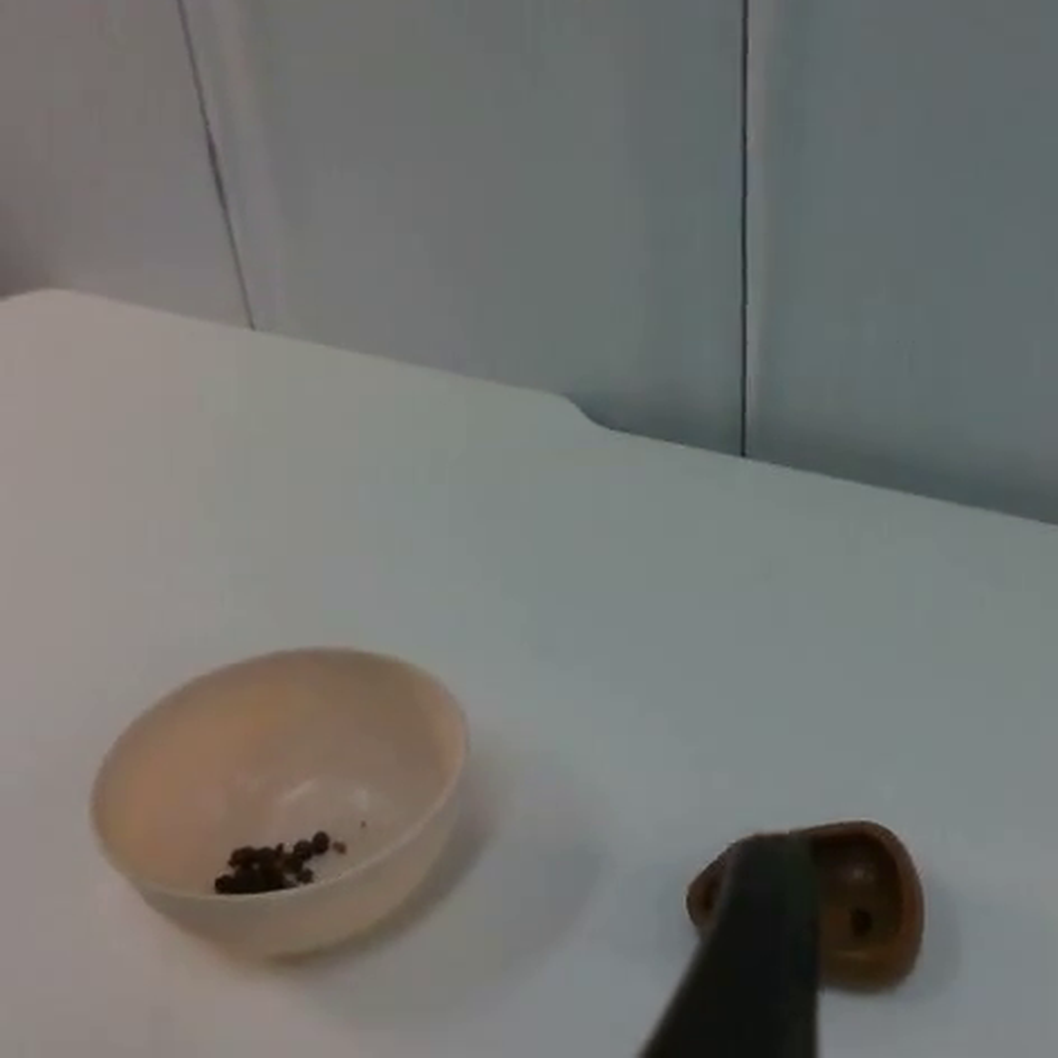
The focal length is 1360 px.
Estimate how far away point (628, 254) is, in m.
0.856
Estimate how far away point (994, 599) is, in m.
0.751
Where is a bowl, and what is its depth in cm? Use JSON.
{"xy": [285, 745], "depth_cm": 61.5}
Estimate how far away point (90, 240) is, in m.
1.042
